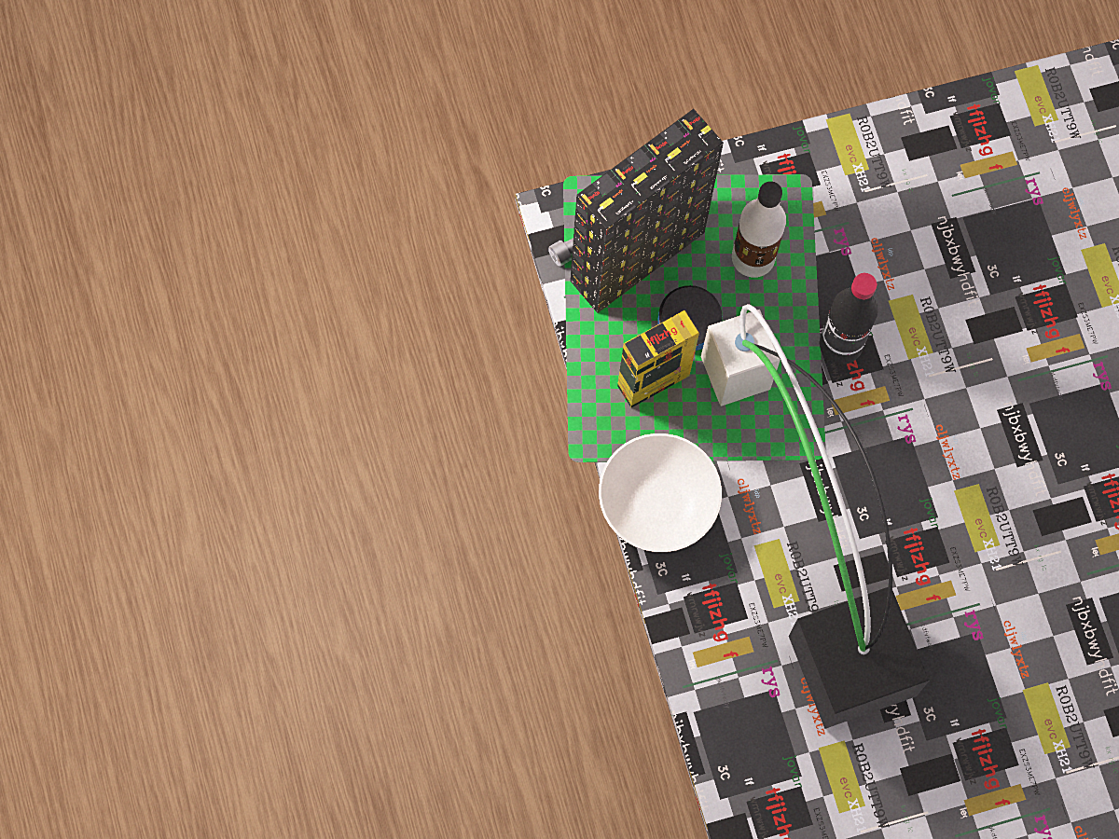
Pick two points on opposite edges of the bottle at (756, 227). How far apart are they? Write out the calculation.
True span ~ 5.9 cm
Edge pixels: (739, 223), (782, 234)
Apparent span = sqrt((782 - 739)**2 + (234 - 223)**2) = 44 px
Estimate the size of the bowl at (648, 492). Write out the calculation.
True span ~ 16.1 cm
Edge pixels: (599, 492), (721, 492)
Apparent span = 721 - 599 = 122 px
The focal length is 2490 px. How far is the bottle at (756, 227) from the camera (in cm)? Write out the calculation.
Distance = focal length * true span / apparent span = 2490 * 5.9 / 44 = 333.9 cm
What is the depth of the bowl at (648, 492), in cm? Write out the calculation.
Distance = focal length * true span / apparent span = 2490 * 16.1 / 122 = 328.6 cm
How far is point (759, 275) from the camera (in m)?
3.40
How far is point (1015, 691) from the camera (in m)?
3.25
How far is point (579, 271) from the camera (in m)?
3.33
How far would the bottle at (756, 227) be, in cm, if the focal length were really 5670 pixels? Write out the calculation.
Distance = focal length * true span / apparent span = 5670 * 5.9 / 44 = 760.3 cm
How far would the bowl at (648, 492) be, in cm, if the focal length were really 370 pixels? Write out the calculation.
Distance = focal length * true span / apparent span = 370 * 16.1 / 122 = 48.8 cm
